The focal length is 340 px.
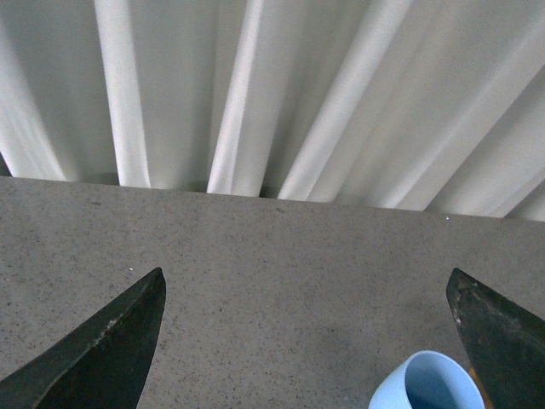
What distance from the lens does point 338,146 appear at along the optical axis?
1.651 feet

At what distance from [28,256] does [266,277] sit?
0.302m

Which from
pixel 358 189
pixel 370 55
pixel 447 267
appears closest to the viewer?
pixel 370 55

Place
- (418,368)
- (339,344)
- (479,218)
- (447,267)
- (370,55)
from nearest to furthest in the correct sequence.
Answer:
(418,368) < (370,55) < (339,344) < (447,267) < (479,218)

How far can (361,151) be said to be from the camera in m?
0.532

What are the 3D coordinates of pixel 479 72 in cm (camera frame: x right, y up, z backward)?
(27.2, 17.9, -44.1)

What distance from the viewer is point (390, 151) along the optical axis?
55.3 cm

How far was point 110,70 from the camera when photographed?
0.382 meters

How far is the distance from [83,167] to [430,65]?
52.0cm

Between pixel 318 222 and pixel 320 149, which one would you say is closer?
pixel 320 149

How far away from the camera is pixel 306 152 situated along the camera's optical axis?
50.2 centimetres

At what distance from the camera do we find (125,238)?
465mm

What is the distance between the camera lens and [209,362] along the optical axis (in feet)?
1.228

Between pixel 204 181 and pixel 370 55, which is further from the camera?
pixel 204 181

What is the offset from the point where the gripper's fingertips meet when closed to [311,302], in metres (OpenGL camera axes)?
(0.043, -0.104, -0.355)

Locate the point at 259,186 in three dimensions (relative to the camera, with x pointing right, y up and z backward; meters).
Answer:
(-0.022, 0.039, -0.565)

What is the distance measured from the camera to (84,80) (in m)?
0.430

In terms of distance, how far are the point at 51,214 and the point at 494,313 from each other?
52.9 centimetres

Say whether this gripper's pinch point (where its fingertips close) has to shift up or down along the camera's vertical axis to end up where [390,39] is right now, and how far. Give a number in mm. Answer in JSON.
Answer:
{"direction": "up", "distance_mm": 206}

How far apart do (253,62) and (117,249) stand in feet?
0.963

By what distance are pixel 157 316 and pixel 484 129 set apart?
56.7 centimetres

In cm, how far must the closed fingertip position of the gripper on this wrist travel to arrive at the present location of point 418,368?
30.5

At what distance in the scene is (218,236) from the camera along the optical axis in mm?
501

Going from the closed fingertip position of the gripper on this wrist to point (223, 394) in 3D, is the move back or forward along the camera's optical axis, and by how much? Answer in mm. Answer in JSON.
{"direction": "forward", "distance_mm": 254}

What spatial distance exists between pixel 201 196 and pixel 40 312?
0.265 meters

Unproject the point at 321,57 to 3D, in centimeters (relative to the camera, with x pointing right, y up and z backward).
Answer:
(6.2, 19.2, -42.8)

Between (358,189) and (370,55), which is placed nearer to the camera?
(370,55)
